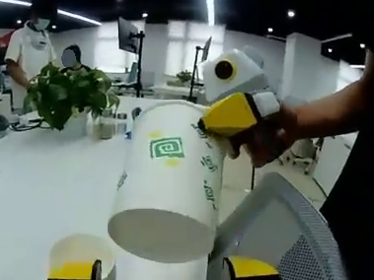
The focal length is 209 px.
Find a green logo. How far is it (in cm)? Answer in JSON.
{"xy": [166, 148], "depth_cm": 10.9}
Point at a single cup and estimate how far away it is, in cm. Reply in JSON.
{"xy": [76, 251], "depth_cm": 20.3}
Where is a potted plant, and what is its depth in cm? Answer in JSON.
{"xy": [72, 92], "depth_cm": 70.1}
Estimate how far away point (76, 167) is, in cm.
59.9
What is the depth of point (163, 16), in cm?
461.3
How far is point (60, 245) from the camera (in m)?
0.202
